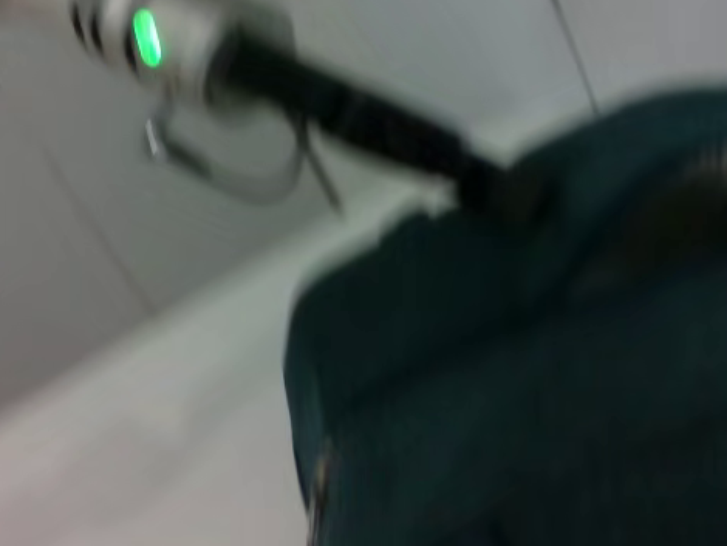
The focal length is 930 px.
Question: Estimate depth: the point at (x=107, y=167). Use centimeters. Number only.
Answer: 130.0

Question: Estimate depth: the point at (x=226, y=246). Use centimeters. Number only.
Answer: 138.2

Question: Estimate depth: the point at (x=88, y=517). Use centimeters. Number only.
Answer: 64.2

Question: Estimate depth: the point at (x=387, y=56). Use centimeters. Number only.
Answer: 101.5

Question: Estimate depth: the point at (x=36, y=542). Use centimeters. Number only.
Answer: 64.0

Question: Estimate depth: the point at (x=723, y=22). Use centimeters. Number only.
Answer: 58.2

